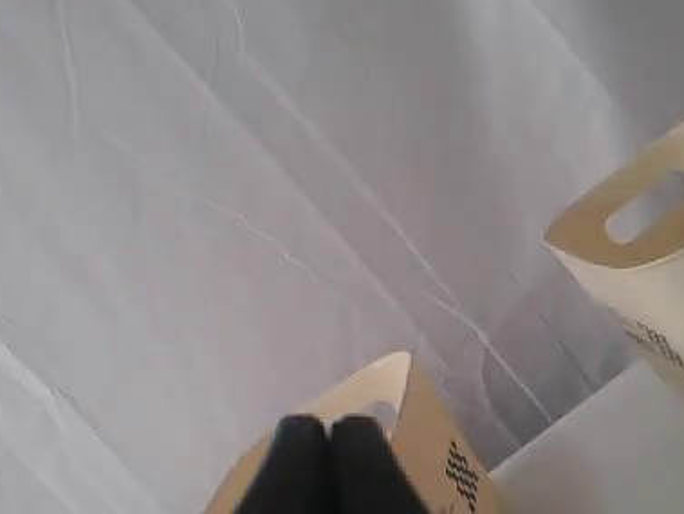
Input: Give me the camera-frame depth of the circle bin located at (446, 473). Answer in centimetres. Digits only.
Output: 56.5
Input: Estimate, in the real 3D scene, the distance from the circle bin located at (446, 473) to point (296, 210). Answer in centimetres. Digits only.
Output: 29.3
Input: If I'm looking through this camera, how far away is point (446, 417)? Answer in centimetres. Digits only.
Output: 61.4
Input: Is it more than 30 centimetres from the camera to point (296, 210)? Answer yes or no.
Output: Yes
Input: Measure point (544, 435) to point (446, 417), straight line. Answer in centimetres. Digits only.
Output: 17.6
